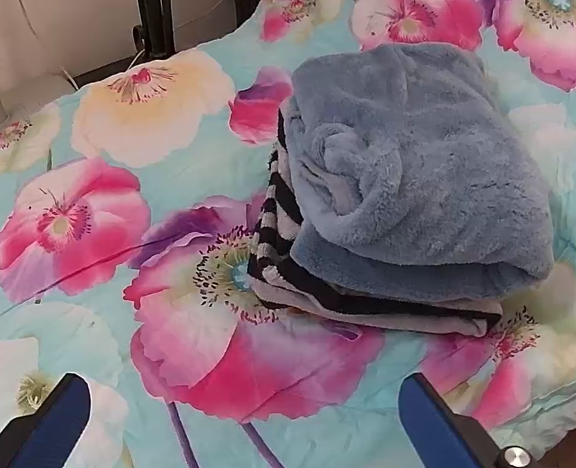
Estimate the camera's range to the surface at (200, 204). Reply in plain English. The estimated depth of the surface at (200, 204) from the camera is 38.9 cm.
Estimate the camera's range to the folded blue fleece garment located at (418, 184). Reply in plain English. The estimated depth of the folded blue fleece garment located at (418, 184) from the camera is 19.0 cm.
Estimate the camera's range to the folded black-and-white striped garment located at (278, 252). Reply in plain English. The estimated depth of the folded black-and-white striped garment located at (278, 252) from the camera is 25.9 cm.
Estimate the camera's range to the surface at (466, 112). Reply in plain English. The estimated depth of the surface at (466, 112) from the camera is 24.7 cm.
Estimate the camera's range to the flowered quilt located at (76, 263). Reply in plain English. The estimated depth of the flowered quilt located at (76, 263) from the camera is 34.0 cm.
